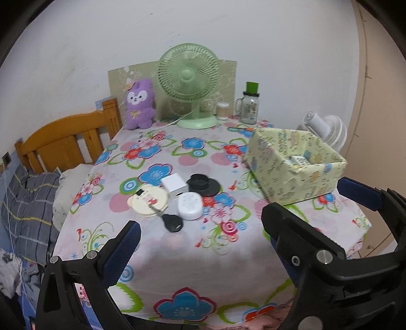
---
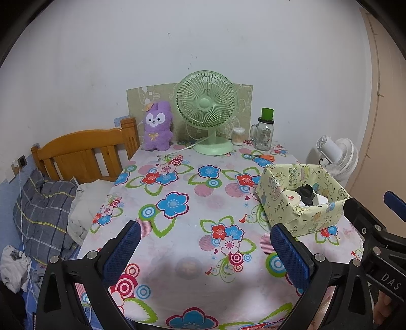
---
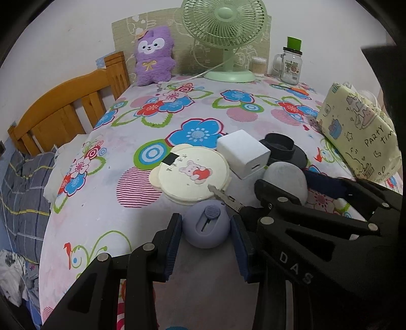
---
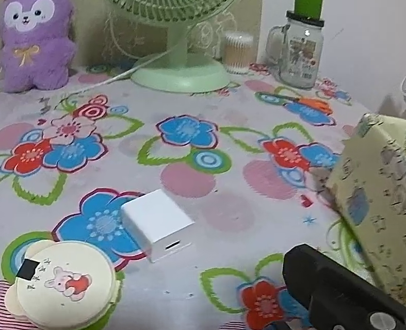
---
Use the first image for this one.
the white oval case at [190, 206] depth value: 0.26 m
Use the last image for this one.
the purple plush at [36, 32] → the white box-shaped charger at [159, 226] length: 0.40 m
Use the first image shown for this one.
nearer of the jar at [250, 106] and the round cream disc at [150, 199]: the round cream disc
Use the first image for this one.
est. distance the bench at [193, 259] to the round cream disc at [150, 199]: 0.14 m
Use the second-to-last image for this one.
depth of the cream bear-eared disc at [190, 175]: 0.15 m
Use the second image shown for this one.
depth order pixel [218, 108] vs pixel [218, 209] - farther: pixel [218, 108]
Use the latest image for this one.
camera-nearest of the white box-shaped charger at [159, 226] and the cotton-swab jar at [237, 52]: the white box-shaped charger
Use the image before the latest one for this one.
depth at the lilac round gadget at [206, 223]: 0.12 m
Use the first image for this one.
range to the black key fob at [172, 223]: 0.24 m
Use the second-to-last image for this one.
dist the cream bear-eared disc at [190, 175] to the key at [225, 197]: 0.04 m
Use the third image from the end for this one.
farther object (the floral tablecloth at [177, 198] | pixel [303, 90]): pixel [303, 90]
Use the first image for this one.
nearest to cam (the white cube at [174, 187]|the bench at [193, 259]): the bench
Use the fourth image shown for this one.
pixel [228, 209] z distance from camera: 0.28 m
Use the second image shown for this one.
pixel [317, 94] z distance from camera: 0.61 m
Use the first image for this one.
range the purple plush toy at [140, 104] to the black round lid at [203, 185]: 0.46 m
